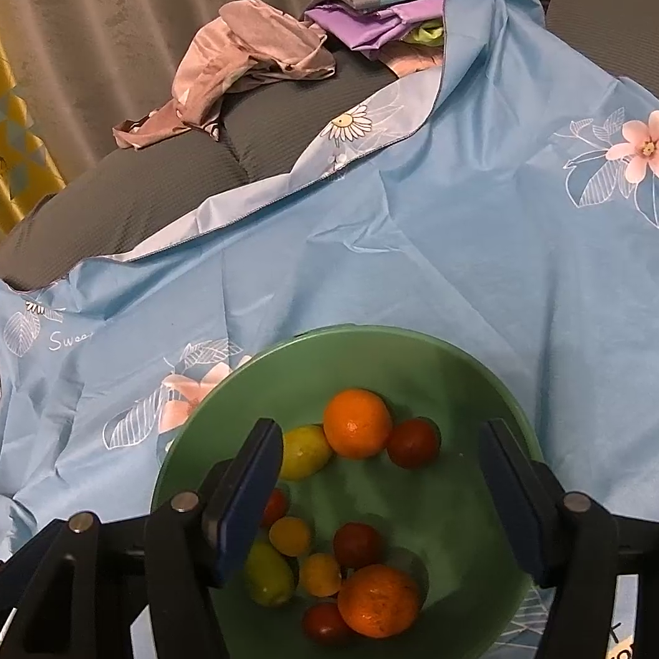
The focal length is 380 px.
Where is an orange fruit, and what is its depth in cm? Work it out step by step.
Pixel: (357, 423)
Endpoints: (357, 389), (357, 459)
Span in pixels = 459 - 389 = 70 px
Real span ~ 4.4 cm
Distance = focal length * real span / span in pixels = 380 * 4.4 / 70 = 23.9 cm
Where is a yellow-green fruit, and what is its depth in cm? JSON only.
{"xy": [305, 446], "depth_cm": 23.1}
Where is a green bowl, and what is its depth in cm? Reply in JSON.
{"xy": [437, 519], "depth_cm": 20.6}
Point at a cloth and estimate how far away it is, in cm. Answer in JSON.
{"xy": [537, 218], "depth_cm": 38.4}
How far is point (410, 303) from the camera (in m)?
0.335
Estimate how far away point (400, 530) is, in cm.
20.7
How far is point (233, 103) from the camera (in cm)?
47.1
